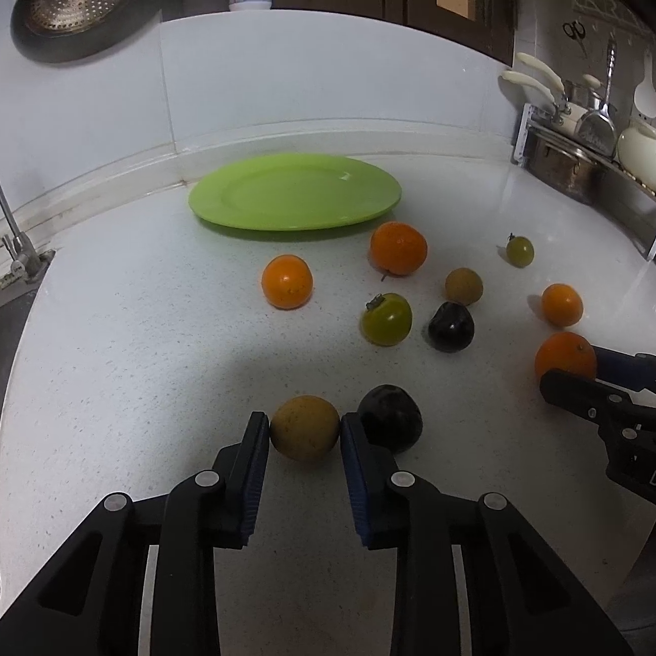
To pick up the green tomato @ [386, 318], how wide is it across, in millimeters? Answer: Approx. 27 millimeters
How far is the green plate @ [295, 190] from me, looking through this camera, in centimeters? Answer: Approx. 30.6 centimeters
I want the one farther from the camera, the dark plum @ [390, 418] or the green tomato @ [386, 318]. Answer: The green tomato
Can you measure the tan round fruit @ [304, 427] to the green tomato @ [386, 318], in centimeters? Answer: Approx. 7.5 centimeters
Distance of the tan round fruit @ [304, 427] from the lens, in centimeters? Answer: Approx. 11.1 centimeters
